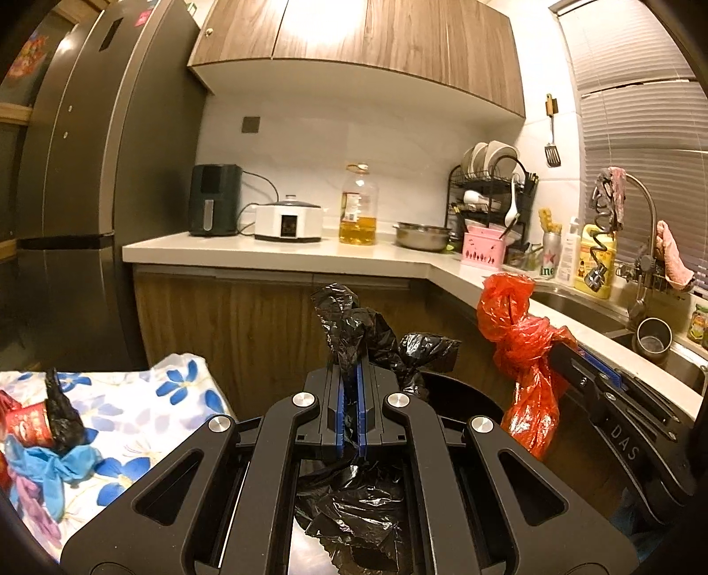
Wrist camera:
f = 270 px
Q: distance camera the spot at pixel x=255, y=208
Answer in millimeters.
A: around 1064 millimeters
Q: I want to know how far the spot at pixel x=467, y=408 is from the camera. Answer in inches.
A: around 10.7 inches
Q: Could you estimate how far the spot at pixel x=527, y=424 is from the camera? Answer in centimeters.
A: around 11.8 centimeters
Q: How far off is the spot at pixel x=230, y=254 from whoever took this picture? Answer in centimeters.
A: around 69.6 centimeters
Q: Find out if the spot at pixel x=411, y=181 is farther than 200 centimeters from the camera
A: no
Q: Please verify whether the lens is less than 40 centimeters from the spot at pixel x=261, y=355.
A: no
